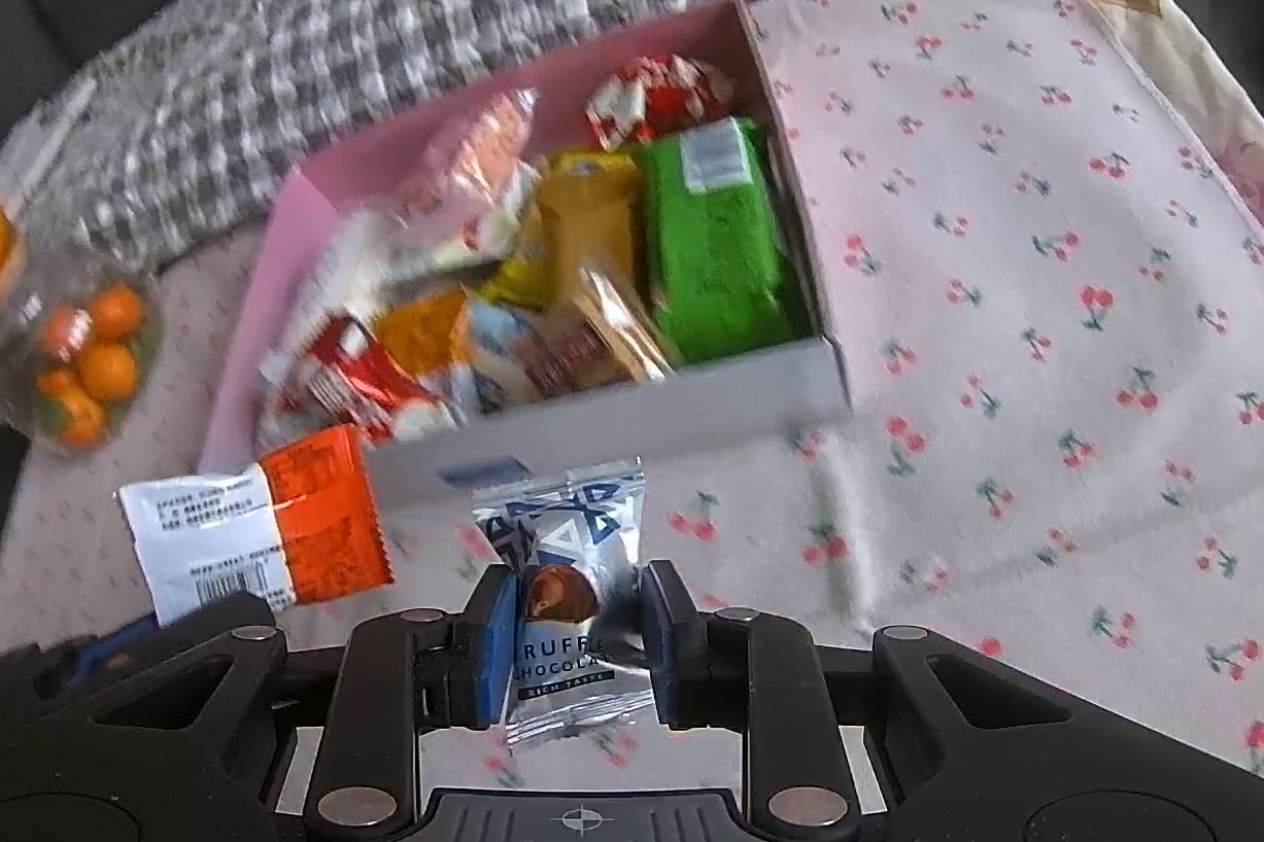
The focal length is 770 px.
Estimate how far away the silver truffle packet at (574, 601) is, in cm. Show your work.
Real size ≈ 4.7 cm
Opposite edges: (556, 477), (592, 726)
Size in pixels = √((592 − 556)² + (726 − 477)²) = 252 px
Depth = focal length × real size ÷ size in pixels = 770 × 4.7 ÷ 252 = 14.4 cm
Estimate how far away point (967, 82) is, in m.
0.280
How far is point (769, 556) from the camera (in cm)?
22.5
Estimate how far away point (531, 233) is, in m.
0.299
